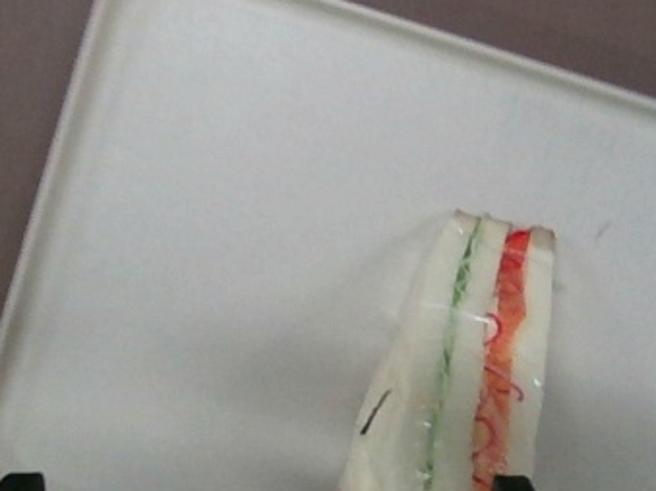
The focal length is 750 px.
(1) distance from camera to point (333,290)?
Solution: Somewhere near 32.8 cm.
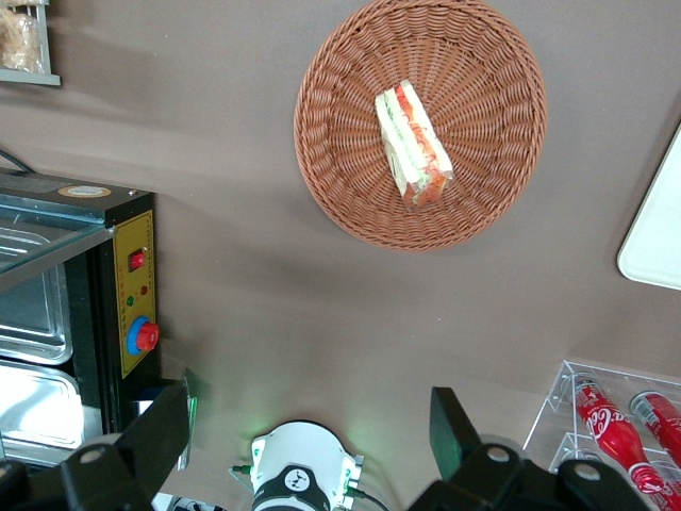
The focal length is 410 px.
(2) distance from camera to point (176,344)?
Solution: Somewhere near 70.0 cm.
